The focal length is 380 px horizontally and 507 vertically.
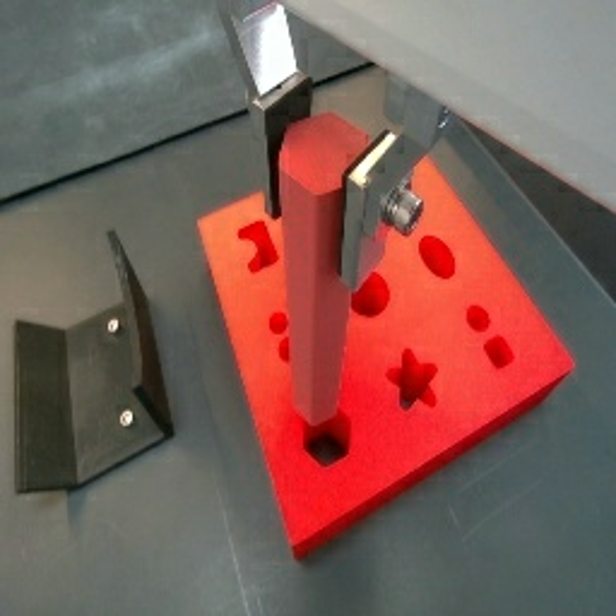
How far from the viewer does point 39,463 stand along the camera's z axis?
278mm

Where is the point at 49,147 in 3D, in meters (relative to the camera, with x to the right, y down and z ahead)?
(-0.296, -0.141, 0.438)

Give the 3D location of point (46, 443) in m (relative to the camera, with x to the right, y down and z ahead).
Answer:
(-0.198, 0.080, 0.289)

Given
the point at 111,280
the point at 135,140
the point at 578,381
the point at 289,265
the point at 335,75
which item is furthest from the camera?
the point at 335,75

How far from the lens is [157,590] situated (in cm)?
26.5

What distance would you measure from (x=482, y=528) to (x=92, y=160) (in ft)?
1.628

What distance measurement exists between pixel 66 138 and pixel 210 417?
32.3 centimetres

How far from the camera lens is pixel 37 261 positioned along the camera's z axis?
39.8 cm

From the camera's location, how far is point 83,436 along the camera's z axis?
1.007 ft

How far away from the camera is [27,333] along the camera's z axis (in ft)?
1.053

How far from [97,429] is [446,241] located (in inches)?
12.59

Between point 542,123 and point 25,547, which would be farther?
point 25,547

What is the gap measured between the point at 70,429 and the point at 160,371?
7.8 cm

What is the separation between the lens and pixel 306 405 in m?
0.221

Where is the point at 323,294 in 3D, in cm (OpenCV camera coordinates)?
(0.9, -0.4, 15.2)

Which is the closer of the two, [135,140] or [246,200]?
[246,200]

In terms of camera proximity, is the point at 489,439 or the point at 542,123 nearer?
the point at 542,123

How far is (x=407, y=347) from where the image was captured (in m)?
0.285

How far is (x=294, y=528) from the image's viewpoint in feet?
0.769

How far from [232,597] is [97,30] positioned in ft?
1.565

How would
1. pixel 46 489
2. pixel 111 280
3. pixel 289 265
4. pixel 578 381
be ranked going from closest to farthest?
pixel 289 265 < pixel 46 489 < pixel 578 381 < pixel 111 280

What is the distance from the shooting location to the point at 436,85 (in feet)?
0.248

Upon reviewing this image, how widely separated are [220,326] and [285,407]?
118mm
